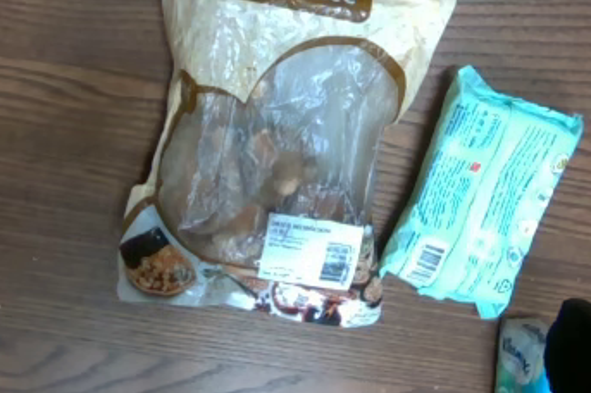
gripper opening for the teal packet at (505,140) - 7 centimetres
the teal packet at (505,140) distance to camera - 29 centimetres
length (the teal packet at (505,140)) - 12 centimetres
